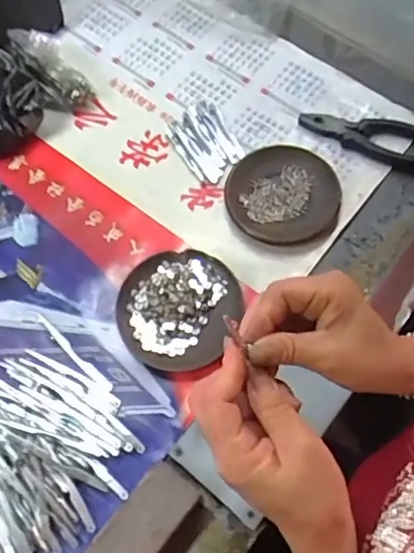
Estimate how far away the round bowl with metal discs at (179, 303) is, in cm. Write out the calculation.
Opposite edges: (115, 311), (244, 311)
Physical size ≈ 12.1 cm
Apparent size = 244 - 115 = 129 px
Focal length ≈ 560 px
Depth = focal length * physical size / apparent size = 560 * 12.1 / 129 = 52.5 cm
